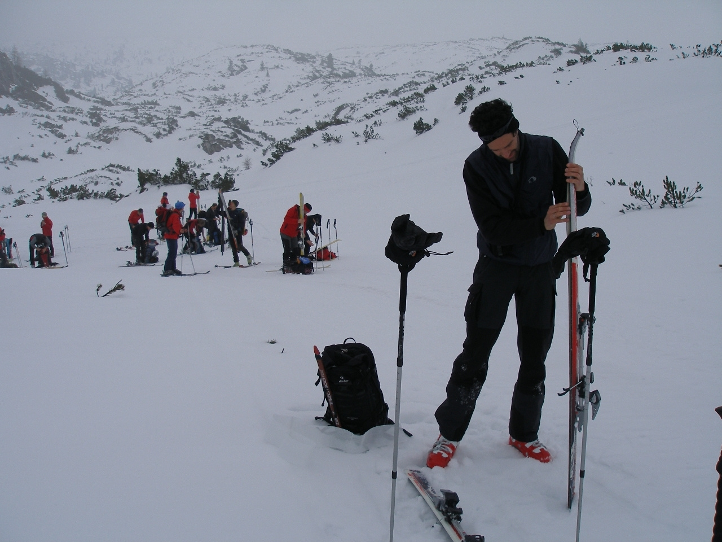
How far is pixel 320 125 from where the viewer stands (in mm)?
29375

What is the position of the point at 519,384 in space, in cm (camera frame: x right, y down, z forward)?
(96, 68, 255)

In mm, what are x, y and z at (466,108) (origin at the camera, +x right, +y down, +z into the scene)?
(5420, -8339, 21688)

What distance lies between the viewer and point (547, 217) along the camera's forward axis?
2.10m

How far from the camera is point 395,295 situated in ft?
22.7

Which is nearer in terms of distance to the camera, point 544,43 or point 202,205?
point 202,205

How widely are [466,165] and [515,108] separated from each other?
65.6 feet

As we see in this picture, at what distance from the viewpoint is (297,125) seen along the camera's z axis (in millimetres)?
43000

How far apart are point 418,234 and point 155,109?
5795cm

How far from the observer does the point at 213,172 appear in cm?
2997

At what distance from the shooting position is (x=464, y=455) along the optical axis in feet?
8.62

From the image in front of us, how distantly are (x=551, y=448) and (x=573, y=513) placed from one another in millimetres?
559

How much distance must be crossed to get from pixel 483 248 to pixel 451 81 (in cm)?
2986

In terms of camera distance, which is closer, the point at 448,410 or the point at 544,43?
the point at 448,410

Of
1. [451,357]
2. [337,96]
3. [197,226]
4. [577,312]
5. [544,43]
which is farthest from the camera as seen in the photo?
[337,96]

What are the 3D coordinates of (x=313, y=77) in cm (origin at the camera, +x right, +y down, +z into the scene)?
(-746, -3033, 6625)

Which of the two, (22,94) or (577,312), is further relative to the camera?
(22,94)

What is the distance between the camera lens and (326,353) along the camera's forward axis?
116 inches

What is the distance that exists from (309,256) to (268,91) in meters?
57.4

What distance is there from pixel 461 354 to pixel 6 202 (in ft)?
105

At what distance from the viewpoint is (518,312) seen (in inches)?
97.8

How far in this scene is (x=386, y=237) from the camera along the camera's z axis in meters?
12.3

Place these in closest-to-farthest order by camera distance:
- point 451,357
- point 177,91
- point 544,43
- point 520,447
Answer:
point 520,447, point 451,357, point 544,43, point 177,91
